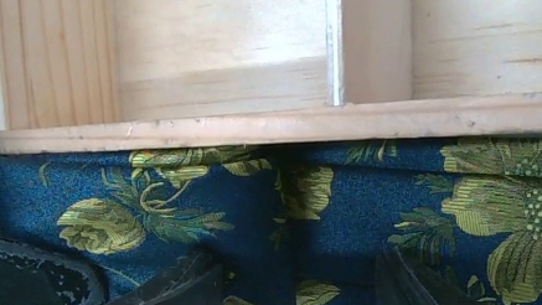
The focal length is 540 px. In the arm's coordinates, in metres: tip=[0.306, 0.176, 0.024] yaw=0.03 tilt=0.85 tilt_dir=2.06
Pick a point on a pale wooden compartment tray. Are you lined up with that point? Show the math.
Pale wooden compartment tray: pixel (208, 19)
Where the gripper would land if lowered straight down: (297, 257)
Error right in the image ≈ -0.041 m
Error up in the image ≈ 0.070 m
Image right, in the arm's axes = (cos(yaw), sin(yaw)) = (cos(0.03), sin(0.03)) = (1.000, 0.030)
Image up, in the arm's axes = (-sin(yaw), cos(yaw)) = (-0.030, 1.000)
Move = error right · image right + error up · image up = -0.041 · (1.000, 0.030) + 0.070 · (-0.030, 1.000) = (-0.043, 0.069) m
New position = tip + move = (0.306, 0.176) + (-0.043, 0.069) = (0.263, 0.245) m
Length of the move = √((-0.043)² + 0.069²) = 0.081 m
Lined up (within 0.02 m)? 0.081 ≥ 0.02, so no
